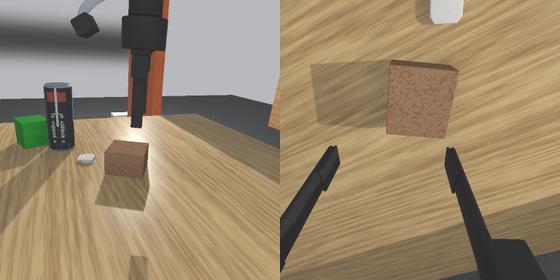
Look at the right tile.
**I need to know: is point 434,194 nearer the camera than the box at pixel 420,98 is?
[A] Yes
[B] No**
B

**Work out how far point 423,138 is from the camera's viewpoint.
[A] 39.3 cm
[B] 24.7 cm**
B

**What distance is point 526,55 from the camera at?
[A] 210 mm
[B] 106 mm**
A

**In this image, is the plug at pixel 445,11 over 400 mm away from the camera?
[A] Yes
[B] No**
B

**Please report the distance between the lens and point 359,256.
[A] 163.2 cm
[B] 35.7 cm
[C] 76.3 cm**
B

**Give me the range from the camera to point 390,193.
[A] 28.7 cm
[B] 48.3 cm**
A

